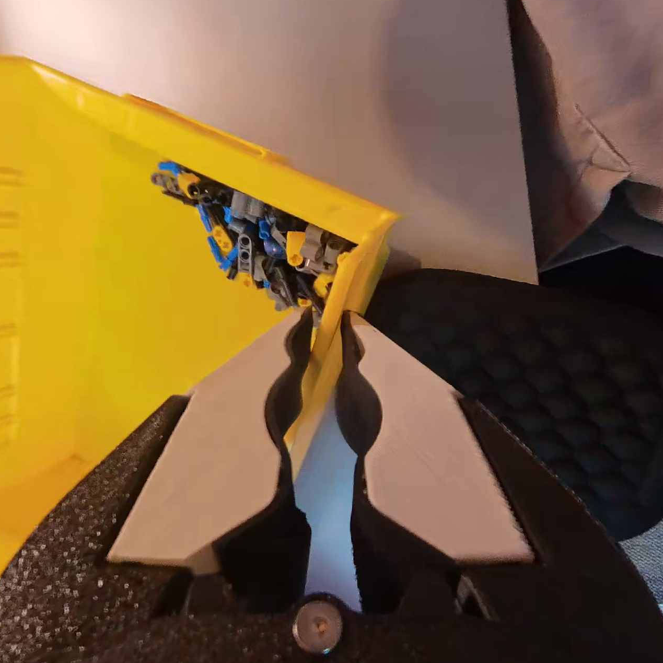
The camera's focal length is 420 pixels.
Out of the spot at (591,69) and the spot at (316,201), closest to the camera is the spot at (316,201).
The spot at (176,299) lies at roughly 26.9 cm from the camera.
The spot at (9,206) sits 22.7 cm from the camera.
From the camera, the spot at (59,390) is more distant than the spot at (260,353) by 18.2 cm.
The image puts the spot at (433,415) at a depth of 9.1 cm.
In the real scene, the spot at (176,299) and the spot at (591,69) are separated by 24.3 cm, point to point.
